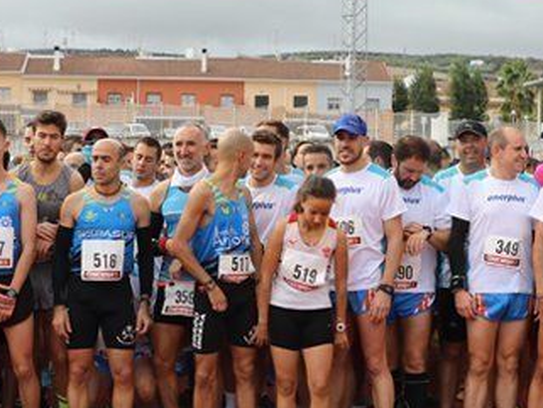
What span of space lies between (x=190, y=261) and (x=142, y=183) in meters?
1.01

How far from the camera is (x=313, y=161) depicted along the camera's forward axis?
573 cm

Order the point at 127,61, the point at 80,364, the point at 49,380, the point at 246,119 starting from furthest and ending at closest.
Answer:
1. the point at 127,61
2. the point at 246,119
3. the point at 49,380
4. the point at 80,364

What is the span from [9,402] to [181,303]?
1.53m

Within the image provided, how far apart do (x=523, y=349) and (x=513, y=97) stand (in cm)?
6383

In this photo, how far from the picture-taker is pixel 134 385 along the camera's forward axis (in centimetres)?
612

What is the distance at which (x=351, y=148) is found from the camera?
19.0 feet

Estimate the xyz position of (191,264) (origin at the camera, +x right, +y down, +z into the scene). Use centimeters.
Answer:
(-45, 35, 550)

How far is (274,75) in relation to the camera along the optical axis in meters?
60.1

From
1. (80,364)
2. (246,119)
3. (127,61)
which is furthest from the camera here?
(127,61)

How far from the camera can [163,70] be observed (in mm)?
60653

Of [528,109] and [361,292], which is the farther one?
[528,109]

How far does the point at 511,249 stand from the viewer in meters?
5.76

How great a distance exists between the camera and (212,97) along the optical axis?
60262 millimetres

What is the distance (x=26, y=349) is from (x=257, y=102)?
54.5 m

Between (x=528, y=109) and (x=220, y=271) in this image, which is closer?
(x=220, y=271)

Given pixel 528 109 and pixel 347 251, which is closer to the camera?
pixel 347 251

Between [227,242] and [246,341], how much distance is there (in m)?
0.59

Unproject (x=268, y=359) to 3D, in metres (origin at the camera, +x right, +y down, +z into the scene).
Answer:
(-0.02, 1.04, 6.46)

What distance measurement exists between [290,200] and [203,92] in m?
54.7

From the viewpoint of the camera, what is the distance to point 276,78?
5924 centimetres

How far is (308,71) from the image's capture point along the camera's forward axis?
59.6m

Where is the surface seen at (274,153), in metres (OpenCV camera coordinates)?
(0.02, -0.30, 5.92)
